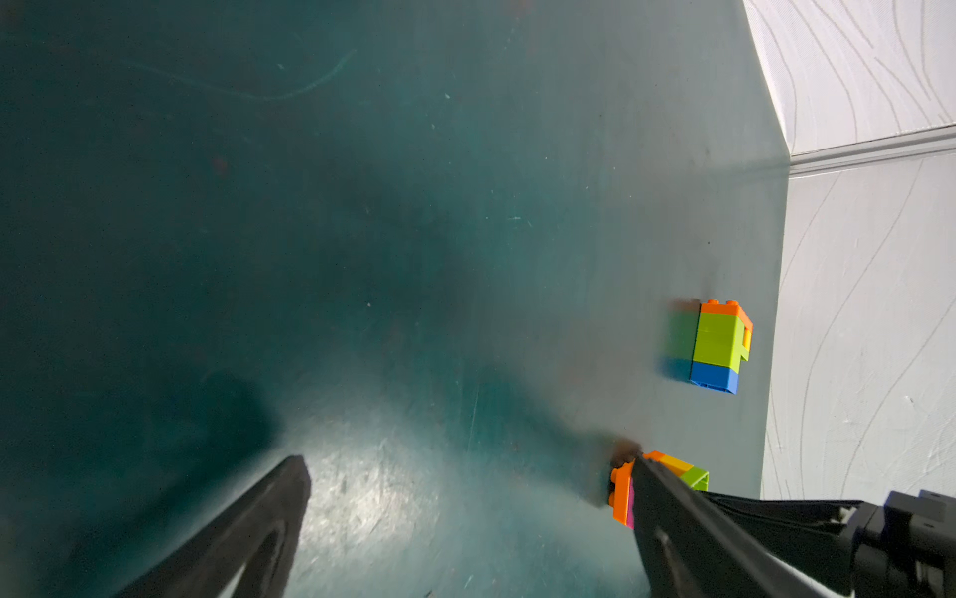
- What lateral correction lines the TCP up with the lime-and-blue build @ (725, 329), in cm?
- Right 23.9cm.
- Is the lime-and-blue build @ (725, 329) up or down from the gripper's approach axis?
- Down.
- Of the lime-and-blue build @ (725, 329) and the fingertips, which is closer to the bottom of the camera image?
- The fingertips.
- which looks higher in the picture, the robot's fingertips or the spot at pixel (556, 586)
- The robot's fingertips.
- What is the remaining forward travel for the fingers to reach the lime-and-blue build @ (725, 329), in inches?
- ~8.0in.
